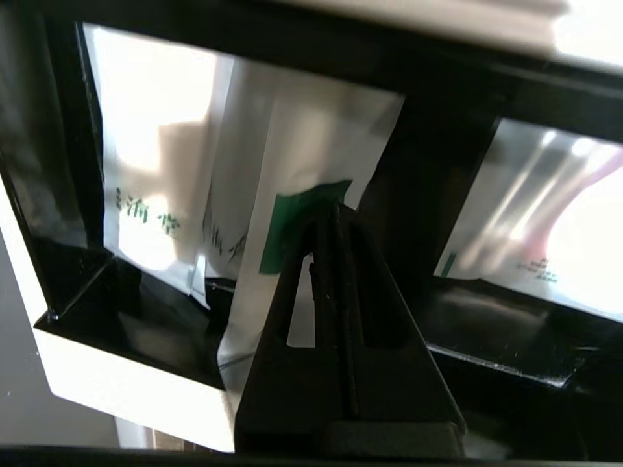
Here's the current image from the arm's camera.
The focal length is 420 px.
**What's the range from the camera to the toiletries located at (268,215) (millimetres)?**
120 millimetres.

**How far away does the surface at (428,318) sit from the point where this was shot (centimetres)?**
16.4 centimetres.

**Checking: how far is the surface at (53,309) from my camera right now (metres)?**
0.156 metres.

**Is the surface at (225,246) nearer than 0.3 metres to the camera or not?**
Yes.

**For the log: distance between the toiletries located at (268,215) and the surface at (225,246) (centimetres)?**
2.8 centimetres.

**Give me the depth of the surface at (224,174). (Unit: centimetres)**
12.7 centimetres.

